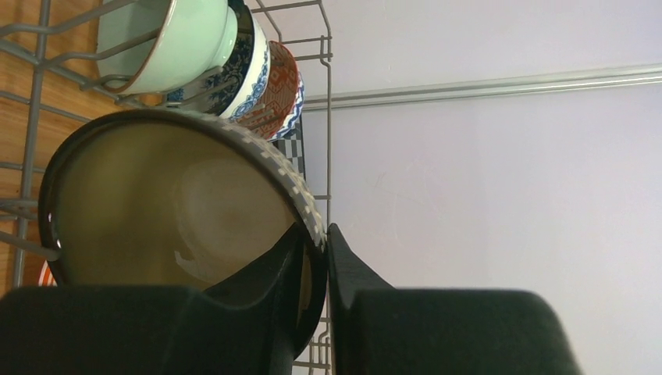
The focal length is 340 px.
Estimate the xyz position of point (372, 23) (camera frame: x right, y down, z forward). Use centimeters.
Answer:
(11.1, -39.9, 82.5)

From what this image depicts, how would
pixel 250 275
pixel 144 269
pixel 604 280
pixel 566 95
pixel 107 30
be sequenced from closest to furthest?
pixel 250 275 → pixel 144 269 → pixel 107 30 → pixel 604 280 → pixel 566 95

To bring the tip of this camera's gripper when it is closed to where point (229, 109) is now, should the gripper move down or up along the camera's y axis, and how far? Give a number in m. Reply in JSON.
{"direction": "up", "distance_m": 0.084}

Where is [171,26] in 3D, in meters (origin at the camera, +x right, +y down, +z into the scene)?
(-0.094, -0.095, 0.200)

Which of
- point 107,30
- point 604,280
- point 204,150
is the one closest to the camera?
point 204,150

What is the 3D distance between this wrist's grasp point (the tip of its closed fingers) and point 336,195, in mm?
638

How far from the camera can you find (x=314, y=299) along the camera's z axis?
125 mm

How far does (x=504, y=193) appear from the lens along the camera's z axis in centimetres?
71.3

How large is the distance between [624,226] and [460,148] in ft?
1.134

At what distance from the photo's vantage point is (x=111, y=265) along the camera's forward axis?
0.503 feet

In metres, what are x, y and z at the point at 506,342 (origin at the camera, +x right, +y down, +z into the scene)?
(0.017, 0.015, 0.031)

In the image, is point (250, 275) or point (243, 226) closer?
point (250, 275)

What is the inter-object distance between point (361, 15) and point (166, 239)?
32.56 inches

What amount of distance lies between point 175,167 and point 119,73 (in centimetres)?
18.3

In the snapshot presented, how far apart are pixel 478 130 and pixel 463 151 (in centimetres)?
5.7

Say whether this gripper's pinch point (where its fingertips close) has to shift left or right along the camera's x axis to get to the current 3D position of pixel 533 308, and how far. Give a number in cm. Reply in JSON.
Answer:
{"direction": "right", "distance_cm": 2.7}

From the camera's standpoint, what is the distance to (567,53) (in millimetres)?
722

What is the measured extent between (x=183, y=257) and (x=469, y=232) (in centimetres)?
66.8

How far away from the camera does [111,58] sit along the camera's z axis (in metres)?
0.272

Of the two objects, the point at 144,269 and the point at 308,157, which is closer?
the point at 144,269

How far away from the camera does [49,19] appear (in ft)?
0.791

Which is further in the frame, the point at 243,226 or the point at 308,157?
the point at 308,157

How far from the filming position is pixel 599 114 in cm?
69.9

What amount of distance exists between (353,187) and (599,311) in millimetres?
541

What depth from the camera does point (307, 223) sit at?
0.378 ft

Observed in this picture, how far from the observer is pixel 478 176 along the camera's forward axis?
2.395 feet

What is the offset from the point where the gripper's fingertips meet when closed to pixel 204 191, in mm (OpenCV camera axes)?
(-51, -17, 4)
